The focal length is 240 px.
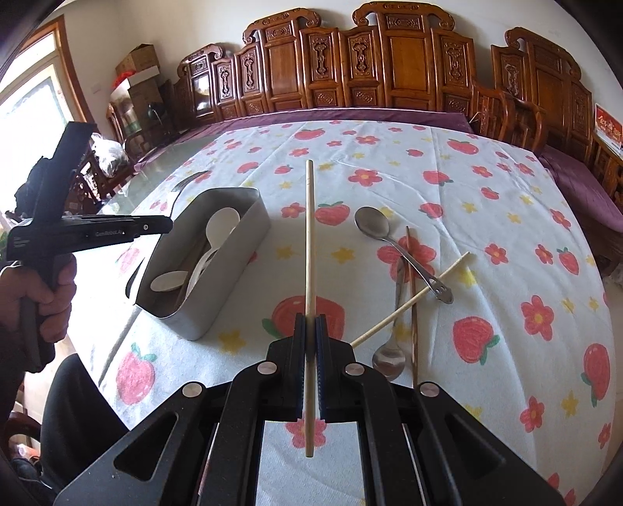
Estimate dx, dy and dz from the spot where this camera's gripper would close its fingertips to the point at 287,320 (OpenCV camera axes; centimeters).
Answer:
(-2.4, 2.2, 10.8)

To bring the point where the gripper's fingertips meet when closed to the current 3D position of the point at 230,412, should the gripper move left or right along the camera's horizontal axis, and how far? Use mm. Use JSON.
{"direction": "left", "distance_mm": 24}

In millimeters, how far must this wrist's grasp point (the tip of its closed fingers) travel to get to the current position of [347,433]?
110

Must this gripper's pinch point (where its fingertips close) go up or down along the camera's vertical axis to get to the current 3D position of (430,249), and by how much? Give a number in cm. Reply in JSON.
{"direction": "up", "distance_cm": 5.2}

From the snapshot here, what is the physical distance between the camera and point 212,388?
0.072 meters

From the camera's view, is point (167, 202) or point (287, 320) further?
point (167, 202)

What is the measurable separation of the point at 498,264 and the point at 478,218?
0.273 ft

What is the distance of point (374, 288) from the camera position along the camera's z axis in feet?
0.796

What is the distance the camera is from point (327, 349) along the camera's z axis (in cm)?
9.2

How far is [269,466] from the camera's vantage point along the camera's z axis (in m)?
0.145

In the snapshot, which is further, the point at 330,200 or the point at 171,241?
the point at 330,200

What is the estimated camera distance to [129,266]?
1.159 ft

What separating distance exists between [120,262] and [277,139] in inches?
19.08

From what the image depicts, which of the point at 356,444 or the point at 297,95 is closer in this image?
the point at 356,444

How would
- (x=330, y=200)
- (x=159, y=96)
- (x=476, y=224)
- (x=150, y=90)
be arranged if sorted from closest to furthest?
(x=476, y=224), (x=330, y=200), (x=150, y=90), (x=159, y=96)

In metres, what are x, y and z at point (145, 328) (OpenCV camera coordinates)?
(-0.222, 0.088, 0.258)

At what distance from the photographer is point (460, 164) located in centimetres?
37.2

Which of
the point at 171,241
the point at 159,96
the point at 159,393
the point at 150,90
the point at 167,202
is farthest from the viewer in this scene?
the point at 159,96

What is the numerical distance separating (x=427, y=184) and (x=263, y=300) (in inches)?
12.08

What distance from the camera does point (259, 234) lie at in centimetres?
31.0

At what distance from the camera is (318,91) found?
1.083 m

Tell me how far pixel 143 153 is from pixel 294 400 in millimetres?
1981

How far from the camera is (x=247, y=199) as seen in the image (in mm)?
331

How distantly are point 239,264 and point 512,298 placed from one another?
0.324 metres

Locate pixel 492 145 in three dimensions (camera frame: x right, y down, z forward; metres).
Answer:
(0.462, -0.297, 0.420)

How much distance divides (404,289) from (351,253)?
3.03 inches

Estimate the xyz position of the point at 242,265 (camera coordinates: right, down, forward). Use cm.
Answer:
(-8.3, 0.3, 28.7)
